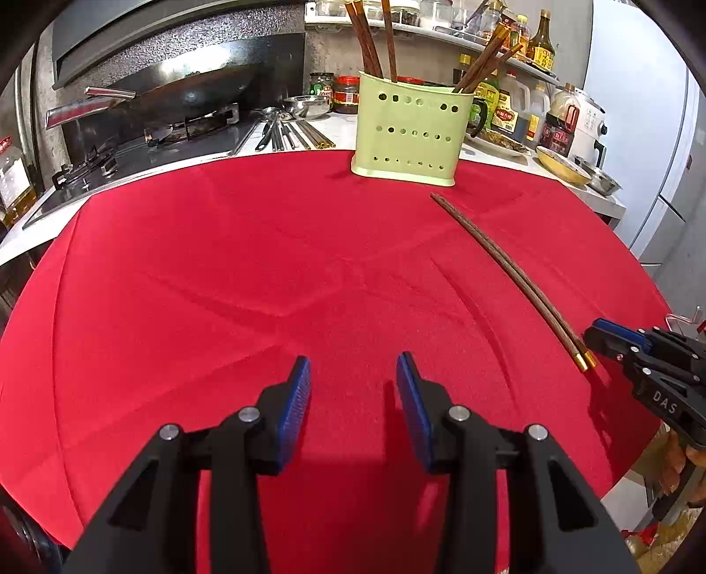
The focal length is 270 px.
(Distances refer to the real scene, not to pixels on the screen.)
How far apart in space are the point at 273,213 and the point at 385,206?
0.375ft

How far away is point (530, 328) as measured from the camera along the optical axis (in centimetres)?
17.7

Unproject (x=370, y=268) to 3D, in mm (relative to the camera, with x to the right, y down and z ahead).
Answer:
(14, -22, 208)

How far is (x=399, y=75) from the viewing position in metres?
0.60

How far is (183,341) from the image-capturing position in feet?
0.50

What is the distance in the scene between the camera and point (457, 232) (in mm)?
252

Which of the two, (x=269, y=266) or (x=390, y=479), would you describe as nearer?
(x=390, y=479)

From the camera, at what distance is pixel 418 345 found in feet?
0.54

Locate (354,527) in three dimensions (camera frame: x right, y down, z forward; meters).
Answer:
(0.001, 0.108, 0.094)

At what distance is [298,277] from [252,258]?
0.05 m

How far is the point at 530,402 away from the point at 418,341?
87mm

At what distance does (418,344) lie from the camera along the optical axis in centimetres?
16.5

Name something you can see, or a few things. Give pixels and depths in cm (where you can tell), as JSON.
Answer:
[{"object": "holder", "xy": [408, 137], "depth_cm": 27.9}, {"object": "red table", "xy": [177, 265], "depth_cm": 19.7}, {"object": "stove", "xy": [131, 156]}]

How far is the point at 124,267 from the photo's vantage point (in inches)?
7.56

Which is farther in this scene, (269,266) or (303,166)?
(303,166)

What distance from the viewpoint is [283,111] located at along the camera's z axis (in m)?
0.54

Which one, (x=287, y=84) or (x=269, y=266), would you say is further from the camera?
(x=287, y=84)
